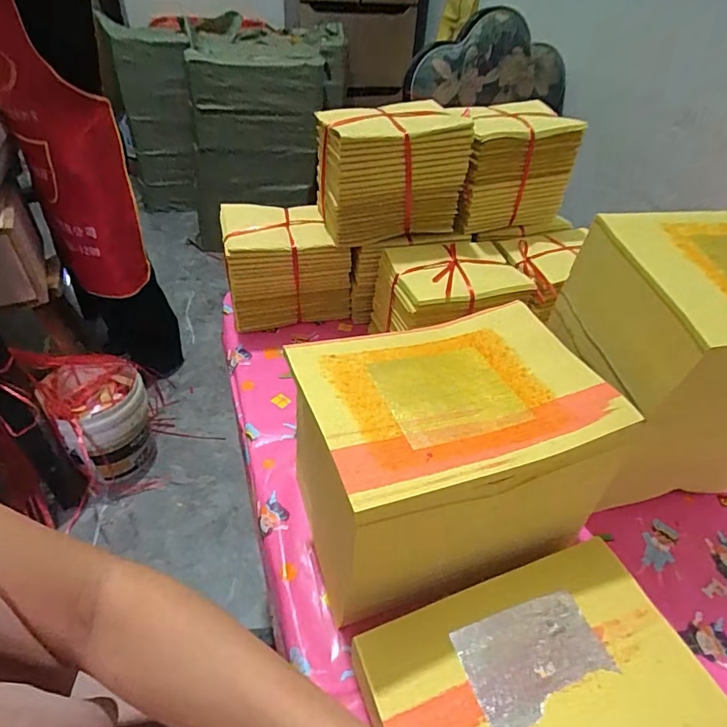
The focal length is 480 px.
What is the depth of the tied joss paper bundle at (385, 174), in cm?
61.9
